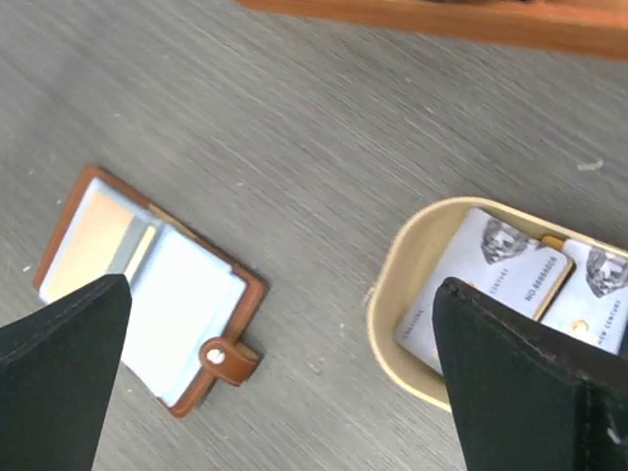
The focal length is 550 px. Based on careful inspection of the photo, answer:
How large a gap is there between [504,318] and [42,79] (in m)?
0.393

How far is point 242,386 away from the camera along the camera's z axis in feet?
1.141

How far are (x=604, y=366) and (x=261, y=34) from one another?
1.001 ft

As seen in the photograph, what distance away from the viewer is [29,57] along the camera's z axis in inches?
15.64

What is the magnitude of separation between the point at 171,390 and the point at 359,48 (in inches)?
9.47

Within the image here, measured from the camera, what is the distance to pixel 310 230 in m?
0.334

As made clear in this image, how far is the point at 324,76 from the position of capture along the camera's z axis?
0.331 metres

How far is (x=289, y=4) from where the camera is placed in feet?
1.026

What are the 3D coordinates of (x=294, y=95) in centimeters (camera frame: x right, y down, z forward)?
(-1.2, -8.6, 33.6)

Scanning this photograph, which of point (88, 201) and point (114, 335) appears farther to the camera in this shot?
point (88, 201)

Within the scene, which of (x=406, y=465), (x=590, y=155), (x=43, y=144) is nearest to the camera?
(x=590, y=155)

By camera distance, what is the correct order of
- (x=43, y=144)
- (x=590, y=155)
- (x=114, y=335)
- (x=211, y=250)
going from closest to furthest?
(x=114, y=335) < (x=590, y=155) < (x=211, y=250) < (x=43, y=144)

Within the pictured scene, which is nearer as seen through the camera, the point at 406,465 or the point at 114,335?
the point at 114,335

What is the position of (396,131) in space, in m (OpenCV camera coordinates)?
(0.047, -0.060, 0.318)

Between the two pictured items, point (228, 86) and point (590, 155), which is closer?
point (590, 155)

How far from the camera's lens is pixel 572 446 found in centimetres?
7.9

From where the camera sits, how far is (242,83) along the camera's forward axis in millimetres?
346

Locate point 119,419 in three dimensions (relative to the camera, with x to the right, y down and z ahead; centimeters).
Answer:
(-13.4, 12.7, 37.5)

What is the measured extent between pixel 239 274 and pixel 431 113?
14.8 centimetres

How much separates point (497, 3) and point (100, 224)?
0.272 metres

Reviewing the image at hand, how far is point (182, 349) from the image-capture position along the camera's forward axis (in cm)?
34.5

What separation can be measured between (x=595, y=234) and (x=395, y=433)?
154mm

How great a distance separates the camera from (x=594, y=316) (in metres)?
0.274
